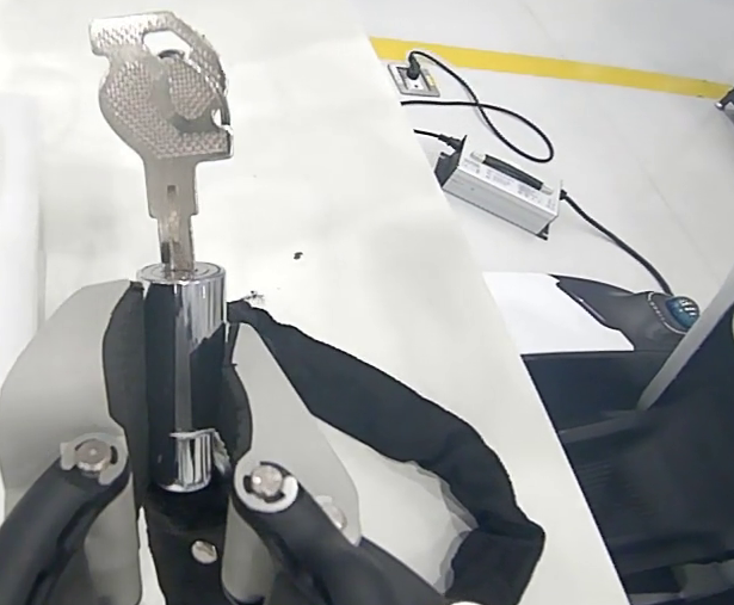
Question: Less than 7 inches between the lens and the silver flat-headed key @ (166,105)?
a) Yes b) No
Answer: a) Yes

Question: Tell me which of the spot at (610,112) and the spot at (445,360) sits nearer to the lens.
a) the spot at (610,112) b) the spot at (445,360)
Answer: b) the spot at (445,360)

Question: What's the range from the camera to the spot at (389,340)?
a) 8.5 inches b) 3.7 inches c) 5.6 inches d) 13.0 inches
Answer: d) 13.0 inches

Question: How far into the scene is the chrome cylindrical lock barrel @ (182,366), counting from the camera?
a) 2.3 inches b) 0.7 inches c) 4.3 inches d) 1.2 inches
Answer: c) 4.3 inches

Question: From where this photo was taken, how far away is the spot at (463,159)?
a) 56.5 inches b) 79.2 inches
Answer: a) 56.5 inches

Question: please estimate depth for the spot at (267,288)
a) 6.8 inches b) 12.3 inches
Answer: b) 12.3 inches

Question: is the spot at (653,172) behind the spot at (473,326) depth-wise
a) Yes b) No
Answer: a) Yes

